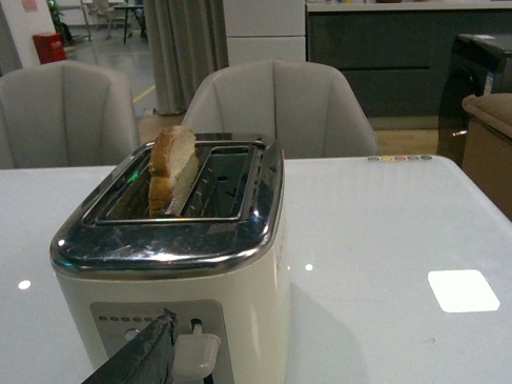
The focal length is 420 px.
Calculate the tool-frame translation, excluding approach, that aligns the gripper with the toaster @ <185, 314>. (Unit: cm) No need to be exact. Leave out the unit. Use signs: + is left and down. +8, +11
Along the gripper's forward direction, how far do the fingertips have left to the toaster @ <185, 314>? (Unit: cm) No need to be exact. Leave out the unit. 12
